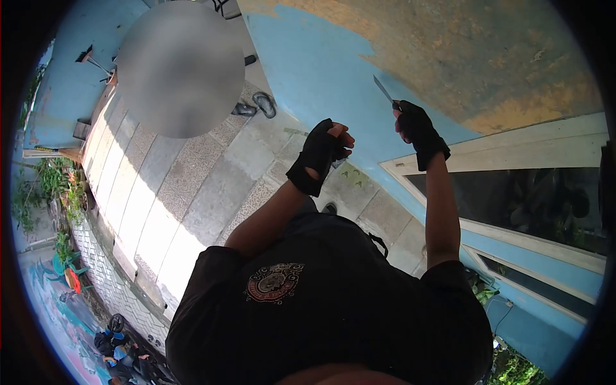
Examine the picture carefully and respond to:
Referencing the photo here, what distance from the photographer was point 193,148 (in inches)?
58.11

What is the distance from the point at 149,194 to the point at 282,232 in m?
1.838

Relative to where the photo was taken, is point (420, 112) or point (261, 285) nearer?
point (261, 285)

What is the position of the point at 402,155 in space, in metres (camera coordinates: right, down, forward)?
(0.398, -0.158, 0.806)

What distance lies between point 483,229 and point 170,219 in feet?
7.534

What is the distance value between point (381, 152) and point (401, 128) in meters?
0.558

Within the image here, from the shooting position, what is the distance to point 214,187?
59.57 inches

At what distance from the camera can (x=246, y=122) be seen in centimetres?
151.0

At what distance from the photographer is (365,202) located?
1.540 m

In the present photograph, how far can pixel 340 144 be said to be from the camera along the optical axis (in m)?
0.412

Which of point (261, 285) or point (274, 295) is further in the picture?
point (261, 285)

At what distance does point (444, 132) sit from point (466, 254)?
137.9cm

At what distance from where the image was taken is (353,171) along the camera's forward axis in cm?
153.1

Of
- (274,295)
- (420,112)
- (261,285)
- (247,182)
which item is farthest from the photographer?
(247,182)

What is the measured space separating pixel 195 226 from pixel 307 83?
57.66 inches

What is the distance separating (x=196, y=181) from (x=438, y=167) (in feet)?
5.615

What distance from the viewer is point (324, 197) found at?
4.971 feet

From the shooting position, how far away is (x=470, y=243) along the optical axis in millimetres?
1000

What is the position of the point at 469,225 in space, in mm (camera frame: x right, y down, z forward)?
(799, 179, 767)

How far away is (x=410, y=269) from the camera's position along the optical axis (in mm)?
1428

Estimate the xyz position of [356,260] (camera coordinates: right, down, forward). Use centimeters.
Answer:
(16.5, 26.6, 70.7)

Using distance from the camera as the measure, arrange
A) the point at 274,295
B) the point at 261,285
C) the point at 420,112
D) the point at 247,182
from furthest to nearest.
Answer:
the point at 247,182, the point at 420,112, the point at 261,285, the point at 274,295

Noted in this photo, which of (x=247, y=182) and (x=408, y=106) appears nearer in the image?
(x=408, y=106)
